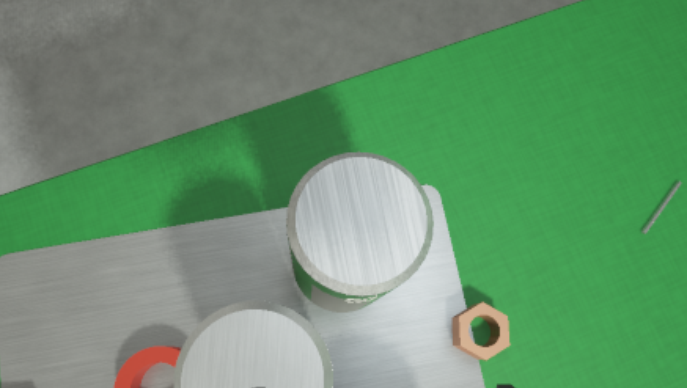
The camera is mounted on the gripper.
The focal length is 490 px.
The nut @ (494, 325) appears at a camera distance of 12.5 inches.
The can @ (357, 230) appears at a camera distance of 8.4 inches.
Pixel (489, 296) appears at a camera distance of 13.1 inches.
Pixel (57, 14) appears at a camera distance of 53.9 inches.
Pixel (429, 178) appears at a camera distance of 14.0 inches.
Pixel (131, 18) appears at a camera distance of 54.5 inches.
